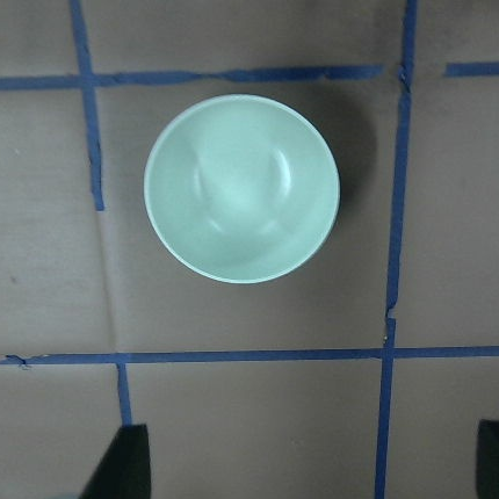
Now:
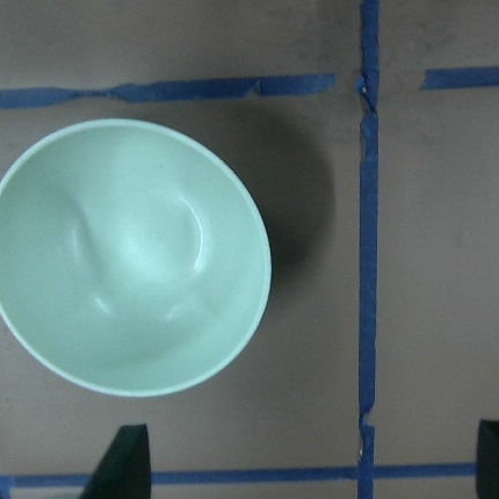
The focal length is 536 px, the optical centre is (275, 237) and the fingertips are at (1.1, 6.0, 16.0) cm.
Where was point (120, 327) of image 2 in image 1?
[223, 239]
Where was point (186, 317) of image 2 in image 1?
[269, 234]
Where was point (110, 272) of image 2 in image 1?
[215, 203]
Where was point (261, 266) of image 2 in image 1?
[329, 197]
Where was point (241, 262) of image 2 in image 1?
[312, 196]
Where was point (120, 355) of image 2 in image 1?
[225, 258]
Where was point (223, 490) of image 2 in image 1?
[285, 364]
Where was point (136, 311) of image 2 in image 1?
[234, 229]
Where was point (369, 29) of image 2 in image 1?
[408, 34]
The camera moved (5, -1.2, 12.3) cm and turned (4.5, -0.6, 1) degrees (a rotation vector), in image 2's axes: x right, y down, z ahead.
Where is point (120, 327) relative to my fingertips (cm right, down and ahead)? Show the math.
Same point in image 1: (223, 239)
Lens distortion: small
Corrected for the turn = (223, 239) rotated by (-4.5, 0.6, -1) degrees = (229, 282)
Parallax in x = 229 - 120 = 109 px
Pixels from centre = 229 - 275 = -46 px
Depth = (focal length * move right - pixels from centre * move ahead) / parallax = (536 * 5 - (-46) * 12.3) / 109 = (2680 - (-565.8)) / 109 = 3245.8 / 109 = 29.8 cm
Right of the camera = (x - centre x) * depth / focal length = (120 - 275) * 29.8 / 536 = -8.6 cm
Down from the camera = (y - centre y) * depth / focal length = (327 - 237) * 29.8 / 536 = 5.0 cm
Offset = (right, down, depth) - fingertips = (-8.6, 5.0, 29.8) - (1.1, 6.0, 16.0) = (-9.7, -1.0, 13.8) cm
Between the fingers? no
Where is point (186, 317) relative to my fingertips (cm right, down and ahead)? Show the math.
Same point in image 1: (269, 234)
Lens distortion: small
Corrected for the turn = (269, 234) rotated by (-4.5, 0.6, -1) degrees = (275, 276)
Parallax in x = 275 - 186 = 89 px
Pixels from centre = 275 - 275 = 0 px
Depth = (focal length * move right - pixels from centre * move ahead) / parallax = (536 * 5 - 0 * 12.3) / 89 = (2680 - 0) / 89 = 2680 / 89 = 30.1 cm
Right of the camera = (x - centre x) * depth / focal length = (186 - 275) * 30.1 / 536 = -5.0 cm
Down from the camera = (y - centre y) * depth / focal length = (317 - 237) * 30.1 / 536 = 4.5 cm
Offset = (right, down, depth) - fingertips = (-5.0, 4.5, 30.1) - (1.1, 6.0, 16.0) = (-6.1, -1.5, 14.1) cm
Between the fingers? no
